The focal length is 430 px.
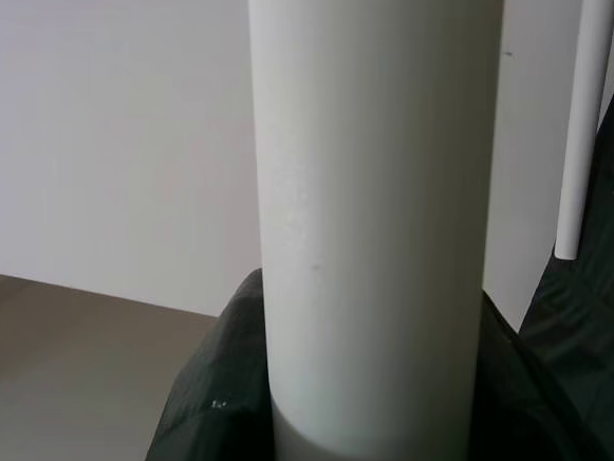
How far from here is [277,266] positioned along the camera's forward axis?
0.060 m

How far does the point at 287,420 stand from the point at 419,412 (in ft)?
0.059

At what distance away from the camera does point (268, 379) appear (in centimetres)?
6.3

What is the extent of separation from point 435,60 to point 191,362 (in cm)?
5.5

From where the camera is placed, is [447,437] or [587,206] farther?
[587,206]

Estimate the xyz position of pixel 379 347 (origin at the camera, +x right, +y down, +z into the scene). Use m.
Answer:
(0.010, 0.015, 0.057)

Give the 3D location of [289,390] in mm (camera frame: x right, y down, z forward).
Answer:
(-2, 22, 60)

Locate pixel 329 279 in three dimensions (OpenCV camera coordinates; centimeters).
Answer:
(0.3, 0.6, 5.7)

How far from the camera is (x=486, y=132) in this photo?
6.1 centimetres

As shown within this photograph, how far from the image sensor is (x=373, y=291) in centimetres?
5.7

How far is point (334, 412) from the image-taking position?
5.8 centimetres

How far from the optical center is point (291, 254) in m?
0.059

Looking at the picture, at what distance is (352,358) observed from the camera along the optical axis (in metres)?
0.057

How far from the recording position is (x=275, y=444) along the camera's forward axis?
63 mm

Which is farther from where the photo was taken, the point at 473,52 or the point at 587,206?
the point at 587,206

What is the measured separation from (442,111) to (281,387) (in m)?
0.044

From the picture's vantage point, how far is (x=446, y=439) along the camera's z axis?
0.200 feet

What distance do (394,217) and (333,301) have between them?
14mm
